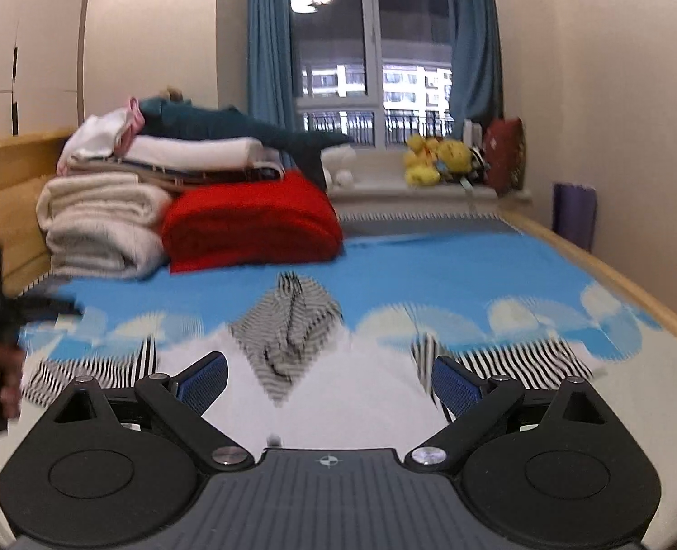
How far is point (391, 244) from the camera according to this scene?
1176mm

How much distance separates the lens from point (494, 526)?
0.04 metres

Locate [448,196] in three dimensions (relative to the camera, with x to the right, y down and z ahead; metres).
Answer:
(0.504, -0.359, 1.463)

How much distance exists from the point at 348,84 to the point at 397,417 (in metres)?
2.19

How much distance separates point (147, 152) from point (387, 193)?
3.280 feet

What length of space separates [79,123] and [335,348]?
174.7 centimetres

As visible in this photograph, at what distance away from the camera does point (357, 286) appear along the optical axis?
0.88 m

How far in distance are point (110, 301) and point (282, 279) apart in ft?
1.75

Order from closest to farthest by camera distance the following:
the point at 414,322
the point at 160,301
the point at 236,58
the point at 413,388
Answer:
the point at 413,388 < the point at 414,322 < the point at 160,301 < the point at 236,58

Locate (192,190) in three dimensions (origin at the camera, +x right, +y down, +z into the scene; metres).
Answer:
(-0.472, -0.275, 1.002)

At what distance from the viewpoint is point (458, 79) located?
5.739 ft

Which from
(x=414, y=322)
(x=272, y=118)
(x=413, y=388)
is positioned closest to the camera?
(x=413, y=388)

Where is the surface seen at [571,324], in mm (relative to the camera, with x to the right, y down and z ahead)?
(538, 114, 638)

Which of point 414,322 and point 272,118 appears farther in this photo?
point 272,118

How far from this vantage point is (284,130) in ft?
3.56

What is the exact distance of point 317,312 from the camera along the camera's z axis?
70.4 cm

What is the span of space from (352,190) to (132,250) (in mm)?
928

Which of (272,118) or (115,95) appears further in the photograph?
(272,118)

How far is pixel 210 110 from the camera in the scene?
106.5cm

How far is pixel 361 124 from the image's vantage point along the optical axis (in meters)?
2.13

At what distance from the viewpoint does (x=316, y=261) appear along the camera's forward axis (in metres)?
1.05

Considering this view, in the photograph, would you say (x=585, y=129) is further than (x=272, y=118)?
No

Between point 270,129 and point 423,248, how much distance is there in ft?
2.20
